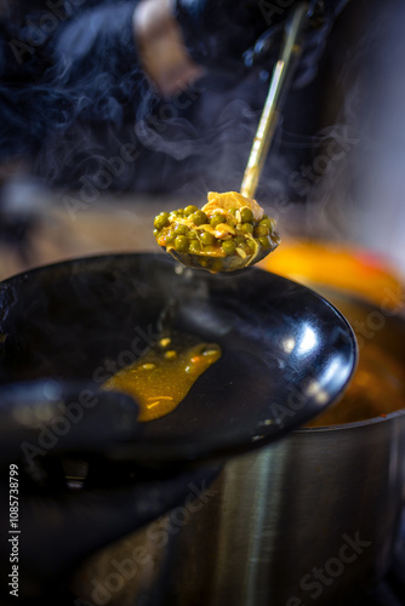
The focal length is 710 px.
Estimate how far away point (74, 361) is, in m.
0.565
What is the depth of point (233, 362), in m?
0.565
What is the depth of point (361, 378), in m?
0.731
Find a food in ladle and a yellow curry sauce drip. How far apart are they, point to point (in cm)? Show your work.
Food in ladle: at (217, 233), depth ≈ 54.0 cm
Yellow curry sauce drip: at (165, 375), depth ≈ 55.2 cm
Gap in the image plane ≈ 11.6 cm
Depth gap = 55.2 − 54.0 = 1.2 cm
Distance = √(gap in the image plane² + depth gap²) = √(11.6² + 1.2²) = 11.7 cm
